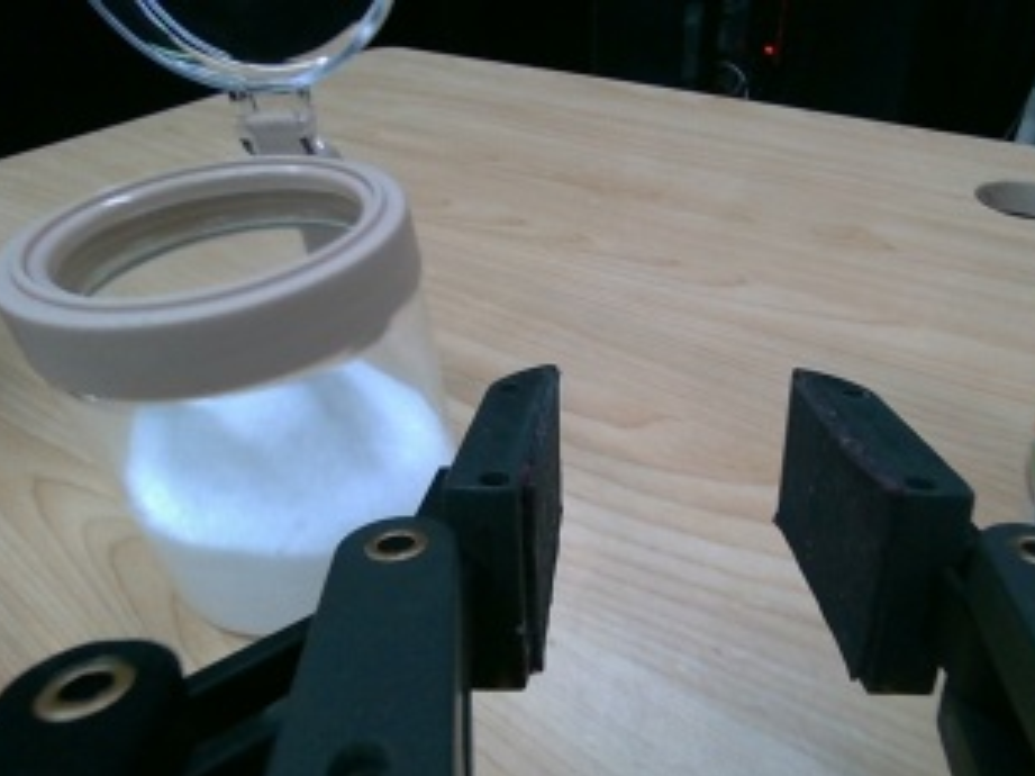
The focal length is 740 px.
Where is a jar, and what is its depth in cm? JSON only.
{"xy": [247, 376], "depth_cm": 13.0}
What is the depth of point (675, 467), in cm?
22.3
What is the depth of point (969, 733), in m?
0.069
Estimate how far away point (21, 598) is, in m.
0.190
